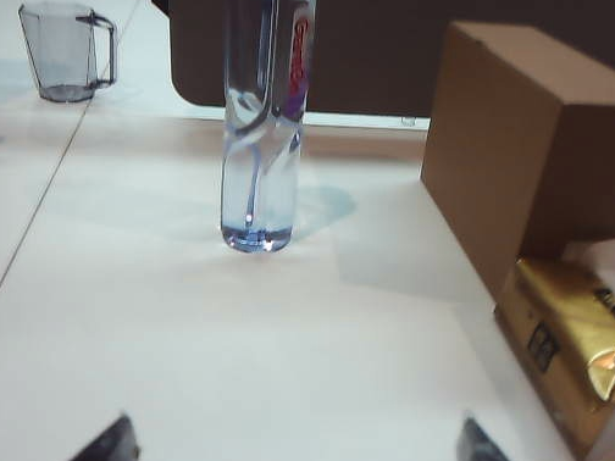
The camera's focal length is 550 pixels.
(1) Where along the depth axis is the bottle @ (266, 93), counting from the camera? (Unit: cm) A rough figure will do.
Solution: It's roughly 41 centimeters from the lens.
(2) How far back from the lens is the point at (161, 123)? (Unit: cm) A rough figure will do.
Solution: It's roughly 69 centimeters from the lens.
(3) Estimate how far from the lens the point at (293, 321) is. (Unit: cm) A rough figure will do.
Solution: Approximately 41 centimeters.
